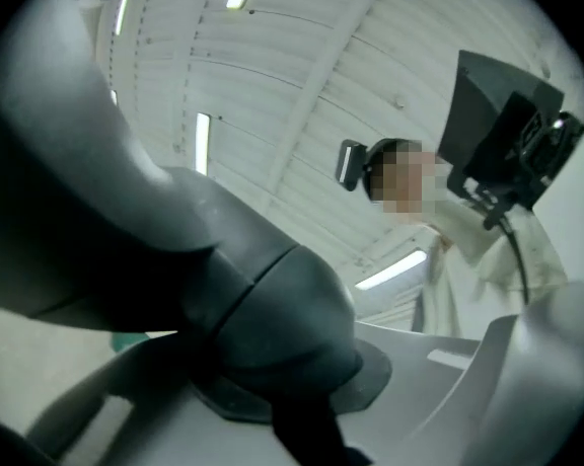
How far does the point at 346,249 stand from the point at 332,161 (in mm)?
1360

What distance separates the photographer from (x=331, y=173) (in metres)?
1.771

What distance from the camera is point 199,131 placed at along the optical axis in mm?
1540

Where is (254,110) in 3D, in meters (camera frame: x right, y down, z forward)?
(-0.432, -1.506, 1.566)

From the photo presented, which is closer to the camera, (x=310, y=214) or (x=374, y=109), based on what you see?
(x=374, y=109)

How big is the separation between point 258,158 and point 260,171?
0.625 ft

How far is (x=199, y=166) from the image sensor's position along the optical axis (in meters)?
1.916

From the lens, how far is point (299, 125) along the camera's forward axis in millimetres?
1501

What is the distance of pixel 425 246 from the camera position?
179.5cm

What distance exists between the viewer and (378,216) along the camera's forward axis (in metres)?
1.862

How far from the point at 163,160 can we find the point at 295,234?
127.18 inches

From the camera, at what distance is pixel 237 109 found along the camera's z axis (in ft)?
5.248

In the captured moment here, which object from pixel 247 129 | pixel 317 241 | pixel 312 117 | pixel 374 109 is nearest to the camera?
pixel 374 109

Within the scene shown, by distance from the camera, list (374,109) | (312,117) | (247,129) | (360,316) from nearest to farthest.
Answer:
(374,109) → (312,117) → (247,129) → (360,316)

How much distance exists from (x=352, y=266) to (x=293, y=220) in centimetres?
126.0

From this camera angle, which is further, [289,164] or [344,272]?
[344,272]

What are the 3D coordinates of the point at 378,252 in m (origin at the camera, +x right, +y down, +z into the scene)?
(1.314, 0.291, 2.152)

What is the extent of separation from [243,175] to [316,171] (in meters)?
1.122

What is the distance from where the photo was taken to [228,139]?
1.898 metres

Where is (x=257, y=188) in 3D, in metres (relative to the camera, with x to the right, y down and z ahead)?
(-0.537, -0.688, 2.286)

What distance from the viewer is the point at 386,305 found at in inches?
106.99

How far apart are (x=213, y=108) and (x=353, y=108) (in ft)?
5.938

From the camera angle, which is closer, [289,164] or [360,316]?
[289,164]
